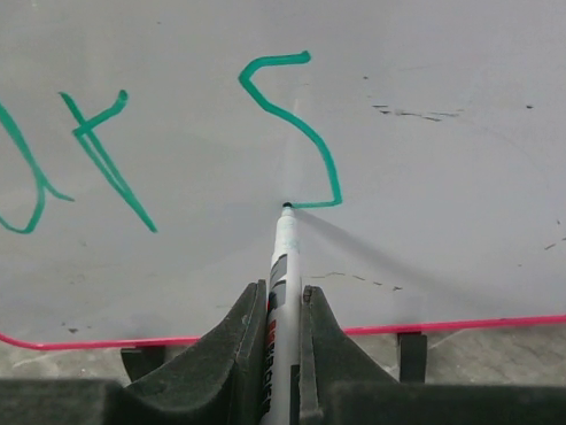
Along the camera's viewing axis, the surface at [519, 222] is 19.5 centimetres out.
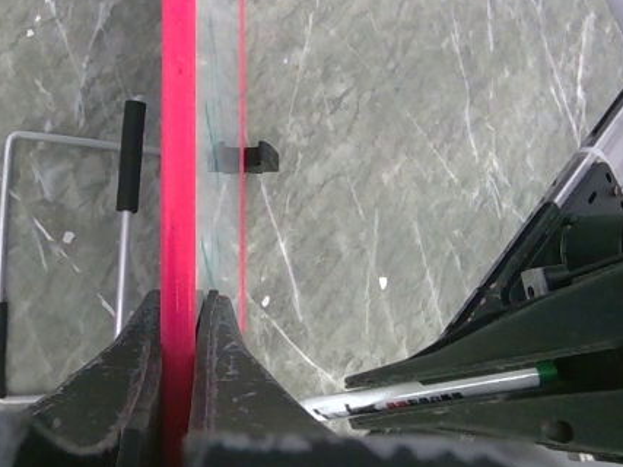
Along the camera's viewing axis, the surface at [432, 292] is 52.8 centimetres out.
